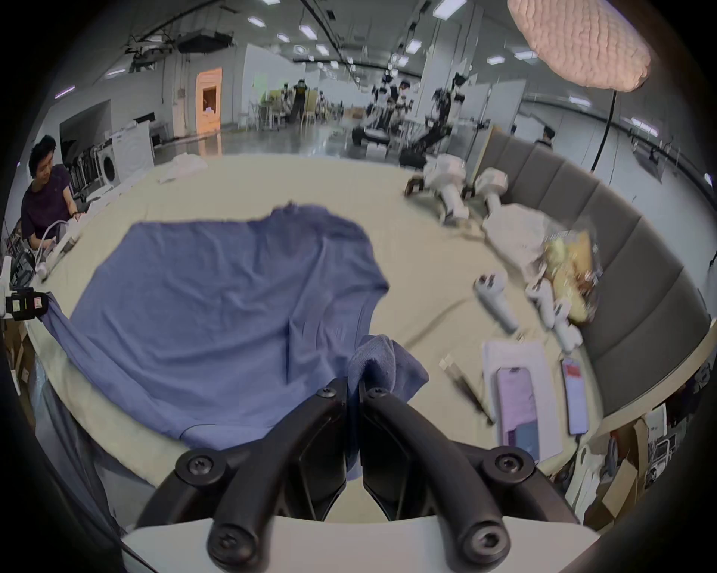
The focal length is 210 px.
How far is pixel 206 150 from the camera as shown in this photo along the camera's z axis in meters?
2.819

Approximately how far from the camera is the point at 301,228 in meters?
0.404

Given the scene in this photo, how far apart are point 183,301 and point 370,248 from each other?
344mm

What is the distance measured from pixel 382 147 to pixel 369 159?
342 millimetres

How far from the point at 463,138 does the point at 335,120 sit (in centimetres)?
414.3

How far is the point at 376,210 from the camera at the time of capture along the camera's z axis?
0.540 meters

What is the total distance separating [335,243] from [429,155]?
8.234ft

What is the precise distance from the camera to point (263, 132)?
387.2 cm

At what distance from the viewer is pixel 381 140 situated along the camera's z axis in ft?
10.284

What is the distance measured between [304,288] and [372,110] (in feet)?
13.554

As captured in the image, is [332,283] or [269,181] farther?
[269,181]

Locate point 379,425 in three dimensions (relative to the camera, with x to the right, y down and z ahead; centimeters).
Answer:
(0.8, 5.4, 7.1)

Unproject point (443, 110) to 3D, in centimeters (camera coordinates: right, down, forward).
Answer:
(96.4, -200.2, 173.4)

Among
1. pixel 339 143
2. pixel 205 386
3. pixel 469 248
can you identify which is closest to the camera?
pixel 205 386

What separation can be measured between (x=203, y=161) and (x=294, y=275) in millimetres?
907

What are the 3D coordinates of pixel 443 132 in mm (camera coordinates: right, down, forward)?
(983, -1803, 1929)

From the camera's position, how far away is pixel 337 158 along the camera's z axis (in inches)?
34.52

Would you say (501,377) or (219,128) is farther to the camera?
(219,128)

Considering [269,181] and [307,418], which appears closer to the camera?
[307,418]

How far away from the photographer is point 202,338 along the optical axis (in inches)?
8.66

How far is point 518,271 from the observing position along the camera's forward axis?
18.23 inches

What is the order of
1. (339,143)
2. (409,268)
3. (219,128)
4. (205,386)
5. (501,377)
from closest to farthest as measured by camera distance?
(205,386), (501,377), (409,268), (339,143), (219,128)

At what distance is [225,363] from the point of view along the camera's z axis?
0.209 m
